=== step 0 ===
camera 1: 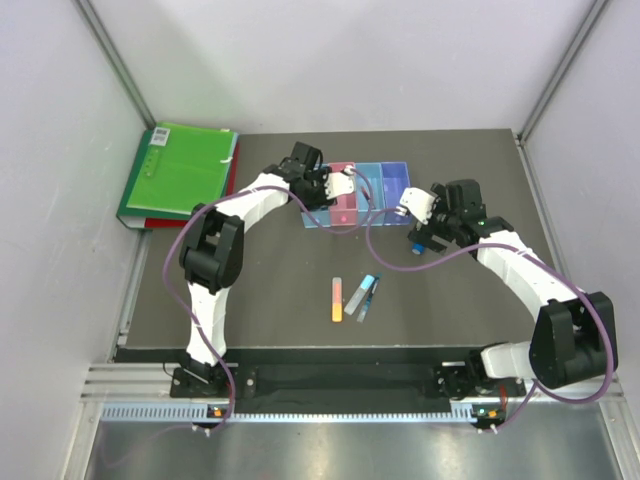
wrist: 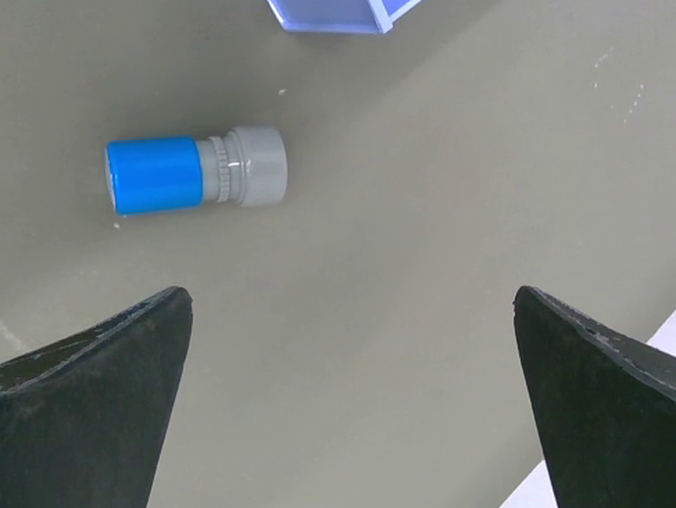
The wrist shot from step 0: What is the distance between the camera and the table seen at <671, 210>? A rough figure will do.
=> ~41 cm
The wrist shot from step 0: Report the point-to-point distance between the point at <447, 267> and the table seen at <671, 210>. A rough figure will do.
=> ~23 cm
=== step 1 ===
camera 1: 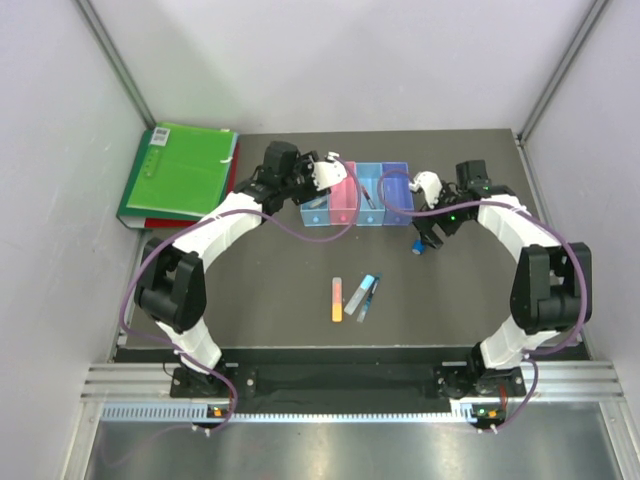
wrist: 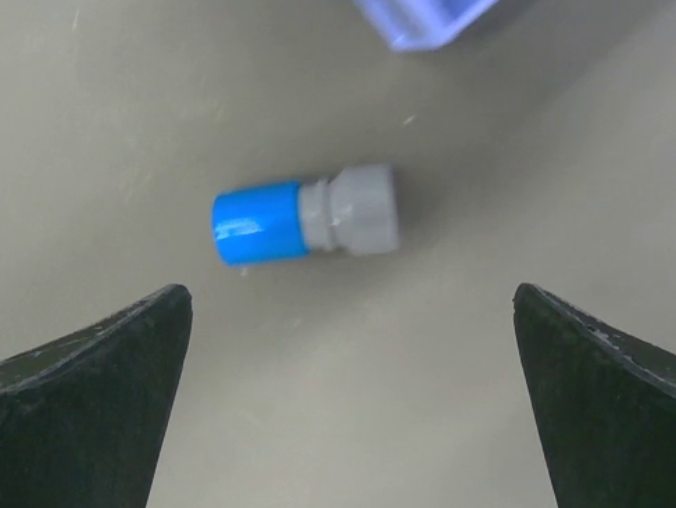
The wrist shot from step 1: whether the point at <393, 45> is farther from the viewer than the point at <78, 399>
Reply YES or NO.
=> YES
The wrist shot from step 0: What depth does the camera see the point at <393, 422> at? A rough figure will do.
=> ~33 cm
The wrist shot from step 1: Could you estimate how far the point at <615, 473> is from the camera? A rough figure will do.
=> ~9 cm
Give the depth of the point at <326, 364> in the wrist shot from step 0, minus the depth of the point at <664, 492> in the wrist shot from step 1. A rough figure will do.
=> 22 cm
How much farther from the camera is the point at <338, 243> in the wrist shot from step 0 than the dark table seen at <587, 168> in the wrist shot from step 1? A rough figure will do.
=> 7 cm
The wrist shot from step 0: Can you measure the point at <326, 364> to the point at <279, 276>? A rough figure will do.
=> ~6 cm
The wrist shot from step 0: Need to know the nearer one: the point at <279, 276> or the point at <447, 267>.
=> the point at <279, 276>
